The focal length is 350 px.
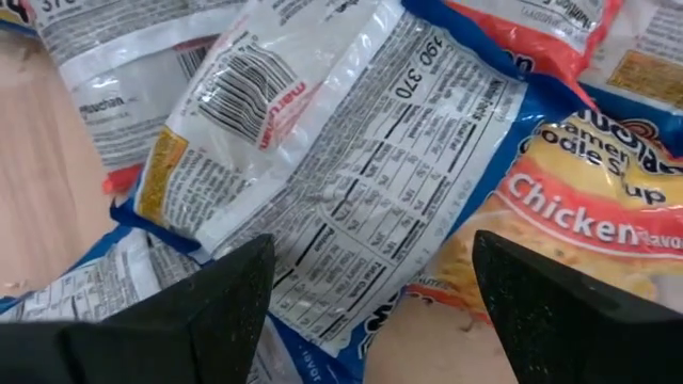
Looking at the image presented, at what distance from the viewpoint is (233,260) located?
3.23 inches

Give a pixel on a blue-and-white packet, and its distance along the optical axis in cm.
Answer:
(352, 181), 9.9 cm

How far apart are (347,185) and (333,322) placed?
0.04 m

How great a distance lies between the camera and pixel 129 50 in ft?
0.40

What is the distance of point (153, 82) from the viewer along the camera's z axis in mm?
125

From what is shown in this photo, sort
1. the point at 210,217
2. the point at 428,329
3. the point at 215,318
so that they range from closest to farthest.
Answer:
1. the point at 215,318
2. the point at 210,217
3. the point at 428,329

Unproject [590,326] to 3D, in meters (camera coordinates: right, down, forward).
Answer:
(0.045, 0.024, 0.062)

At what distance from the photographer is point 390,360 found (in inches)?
5.73

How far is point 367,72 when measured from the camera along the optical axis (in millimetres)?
106

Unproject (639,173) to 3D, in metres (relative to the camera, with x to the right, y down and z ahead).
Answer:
(0.108, -0.007, 0.124)

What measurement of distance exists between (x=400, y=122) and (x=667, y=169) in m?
0.11

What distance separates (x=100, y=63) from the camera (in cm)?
12.3

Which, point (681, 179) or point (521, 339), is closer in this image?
point (521, 339)

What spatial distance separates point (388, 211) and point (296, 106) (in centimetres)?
4.1

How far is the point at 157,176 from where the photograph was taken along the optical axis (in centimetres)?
11.0

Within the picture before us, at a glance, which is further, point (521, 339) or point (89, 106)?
point (89, 106)

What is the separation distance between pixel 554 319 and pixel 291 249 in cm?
6.7

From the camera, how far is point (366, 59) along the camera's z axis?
0.347ft
